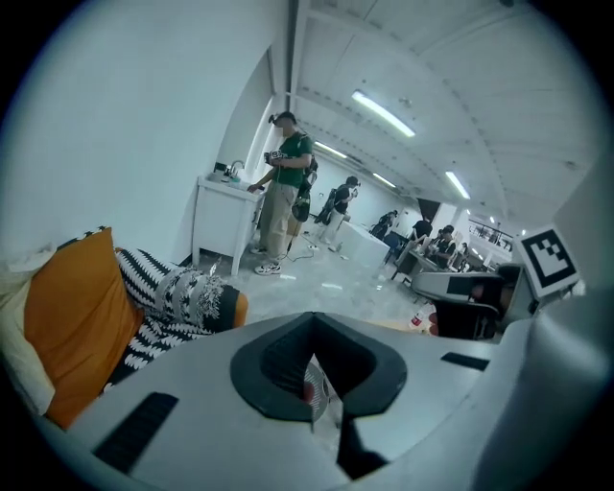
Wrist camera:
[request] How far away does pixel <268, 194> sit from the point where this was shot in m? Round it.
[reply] 1.5 meters
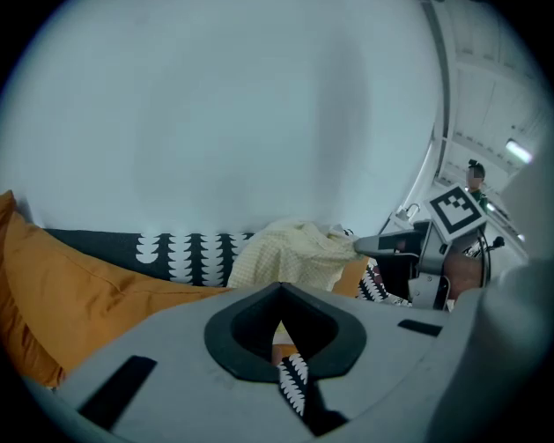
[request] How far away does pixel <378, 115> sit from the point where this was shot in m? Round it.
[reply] 0.3 meters
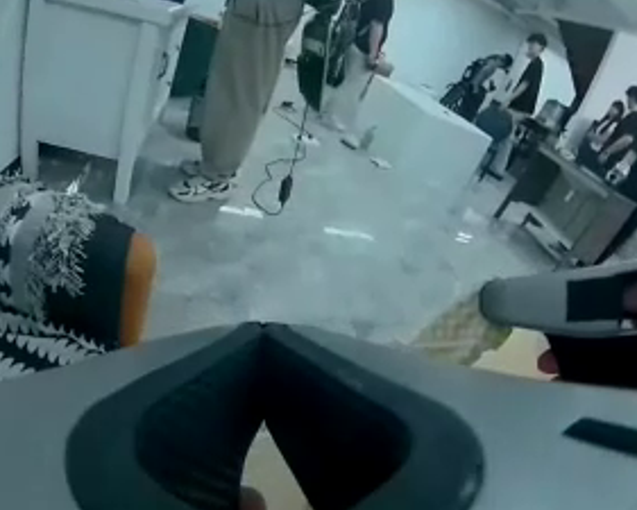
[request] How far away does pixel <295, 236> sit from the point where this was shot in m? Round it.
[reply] 1.6 meters
